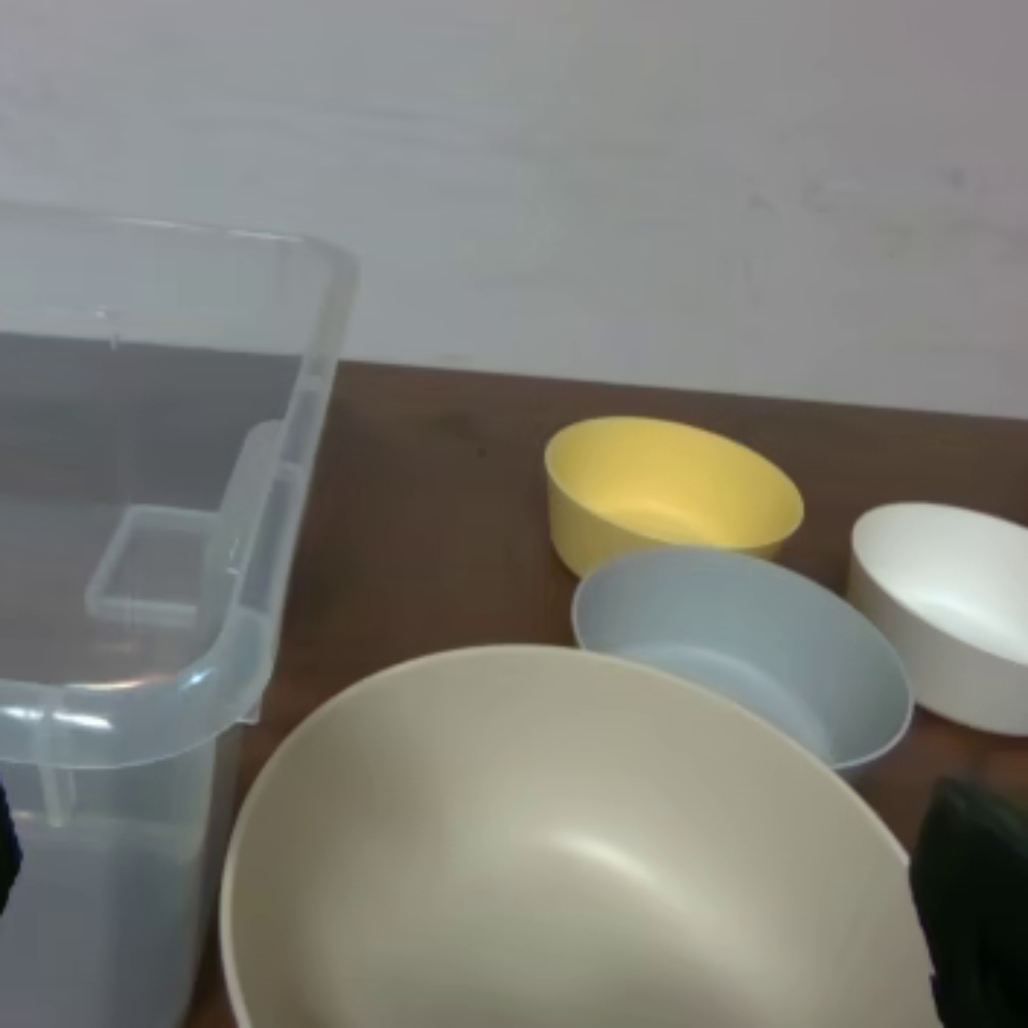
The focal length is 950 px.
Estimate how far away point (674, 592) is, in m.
0.387
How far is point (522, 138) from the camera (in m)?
0.519
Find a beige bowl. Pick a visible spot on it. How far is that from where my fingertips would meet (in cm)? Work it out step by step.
Where the fingertips would meet: at (446, 847), depth ~ 9.5 cm
Beige bowl: at (578, 851), depth ~ 29.3 cm
Ahead = object depth - fingertip depth = 29.3 - 9.5 = 19.8 cm
Right of the fingertips ~ 4.0 cm
Down from the fingertips ~ 7.4 cm
Total distance = sqrt(ahead**2 + right**2 + down**2) = sqrt(19.8**2 + 4.0**2 + 7.4**2) = 21.5 cm
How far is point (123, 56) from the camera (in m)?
0.475
